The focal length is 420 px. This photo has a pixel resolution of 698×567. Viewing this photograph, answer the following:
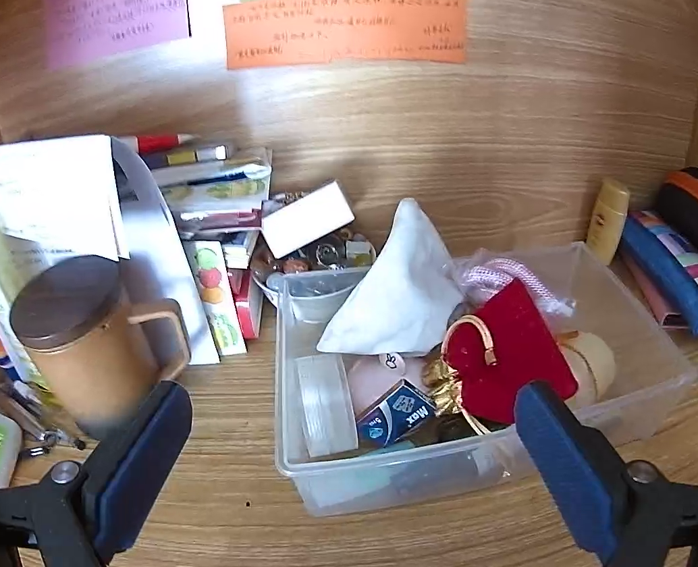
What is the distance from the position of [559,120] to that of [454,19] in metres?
0.150

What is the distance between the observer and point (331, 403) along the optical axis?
23.0 cm

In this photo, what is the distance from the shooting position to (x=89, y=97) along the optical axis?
30.2cm

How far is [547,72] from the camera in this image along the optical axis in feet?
1.081

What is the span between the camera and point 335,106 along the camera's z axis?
1.119ft

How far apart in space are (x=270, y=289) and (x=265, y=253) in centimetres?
3.6

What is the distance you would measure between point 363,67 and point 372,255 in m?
0.164

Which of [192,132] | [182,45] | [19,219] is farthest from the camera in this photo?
[192,132]

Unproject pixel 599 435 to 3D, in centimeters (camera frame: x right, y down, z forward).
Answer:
(5.7, 3.5, 7.7)

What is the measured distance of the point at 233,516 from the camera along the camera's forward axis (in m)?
0.226

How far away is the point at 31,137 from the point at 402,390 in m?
0.413

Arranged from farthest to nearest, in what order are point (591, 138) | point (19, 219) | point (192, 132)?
point (591, 138) > point (192, 132) > point (19, 219)

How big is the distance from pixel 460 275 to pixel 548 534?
180mm

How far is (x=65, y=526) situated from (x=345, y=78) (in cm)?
35.6

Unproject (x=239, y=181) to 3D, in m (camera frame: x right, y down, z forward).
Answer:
(-0.081, -0.075, 0.295)

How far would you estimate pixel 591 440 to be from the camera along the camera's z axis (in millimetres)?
76

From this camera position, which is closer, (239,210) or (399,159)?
(239,210)

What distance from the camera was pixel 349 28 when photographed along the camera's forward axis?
0.299 meters

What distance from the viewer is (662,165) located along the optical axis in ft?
1.271

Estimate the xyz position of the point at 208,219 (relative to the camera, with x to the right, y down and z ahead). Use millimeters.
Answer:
(-96, -43, 270)

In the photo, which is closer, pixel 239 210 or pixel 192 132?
pixel 239 210

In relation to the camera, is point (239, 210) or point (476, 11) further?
point (476, 11)

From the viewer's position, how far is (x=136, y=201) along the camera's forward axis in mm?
234
